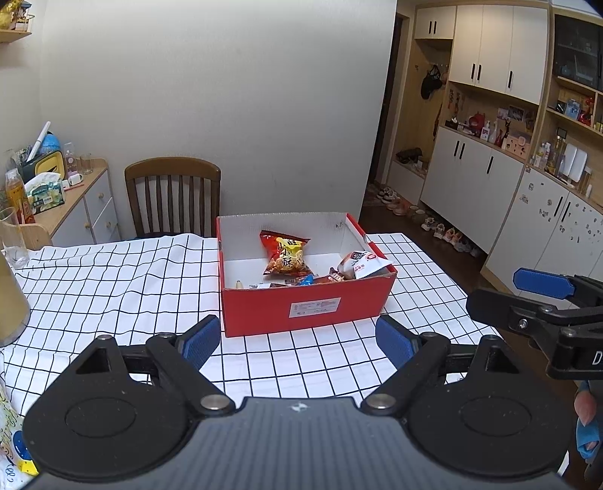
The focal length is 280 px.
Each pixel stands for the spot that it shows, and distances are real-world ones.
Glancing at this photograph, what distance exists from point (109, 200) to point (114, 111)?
15.25 inches

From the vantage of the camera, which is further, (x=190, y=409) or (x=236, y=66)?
(x=236, y=66)

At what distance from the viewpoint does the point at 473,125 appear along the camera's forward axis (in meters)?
2.064

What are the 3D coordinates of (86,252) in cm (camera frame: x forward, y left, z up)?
(53.3, 50.1, -0.3)

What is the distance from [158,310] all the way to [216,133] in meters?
0.880

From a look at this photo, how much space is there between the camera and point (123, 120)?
909 mm

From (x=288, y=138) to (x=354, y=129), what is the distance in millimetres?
332

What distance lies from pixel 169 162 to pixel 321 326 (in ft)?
3.149

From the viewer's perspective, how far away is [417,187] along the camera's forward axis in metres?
2.635

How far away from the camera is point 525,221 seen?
150.3 centimetres

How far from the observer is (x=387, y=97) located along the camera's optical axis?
8.883 feet

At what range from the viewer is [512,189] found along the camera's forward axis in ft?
5.197

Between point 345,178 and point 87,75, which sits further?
point 345,178

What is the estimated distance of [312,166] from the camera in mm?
1304

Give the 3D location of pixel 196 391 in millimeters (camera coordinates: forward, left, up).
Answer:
(63, 26, -36)

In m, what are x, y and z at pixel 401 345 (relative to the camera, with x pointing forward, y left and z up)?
(0.106, -0.042, -0.039)

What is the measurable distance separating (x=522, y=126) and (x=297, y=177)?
1995 millimetres

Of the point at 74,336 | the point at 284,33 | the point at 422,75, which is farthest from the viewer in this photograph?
the point at 422,75

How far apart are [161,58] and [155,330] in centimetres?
102.6

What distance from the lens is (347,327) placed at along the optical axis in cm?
47.1

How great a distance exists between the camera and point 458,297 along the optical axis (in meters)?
0.563

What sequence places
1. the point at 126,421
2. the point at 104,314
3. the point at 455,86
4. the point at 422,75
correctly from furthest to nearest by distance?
1. the point at 422,75
2. the point at 455,86
3. the point at 104,314
4. the point at 126,421

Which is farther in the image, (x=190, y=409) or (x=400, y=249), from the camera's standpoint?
(x=400, y=249)
